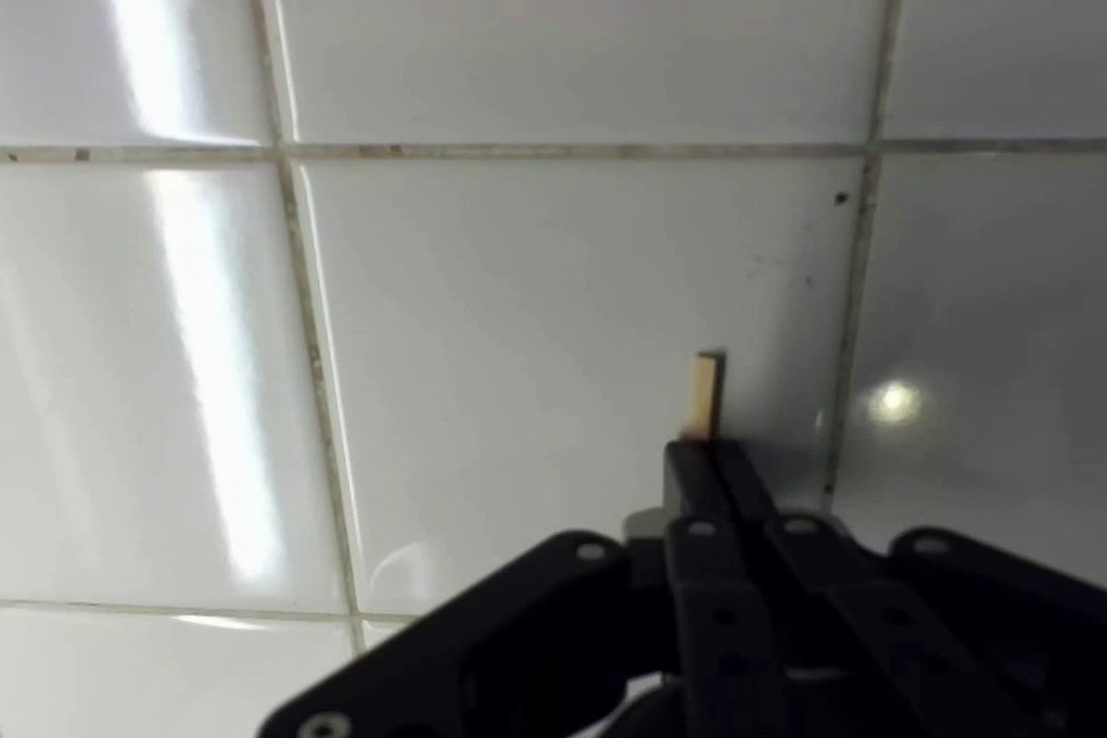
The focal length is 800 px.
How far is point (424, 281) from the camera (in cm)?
16.1
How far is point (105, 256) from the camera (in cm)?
16.5
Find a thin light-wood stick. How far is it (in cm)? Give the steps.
Pixel: (704, 394)
Edges: (699, 440), (713, 350)
Size in the image = sqrt((713 - 699)**2 + (440 - 350)**2) = 91 px
Actual size ~ 2.0 cm
Distance from the camera = focal length * actual size / size in the image = 800 * 2.0 / 91 = 17.6 cm
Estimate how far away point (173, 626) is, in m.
0.203
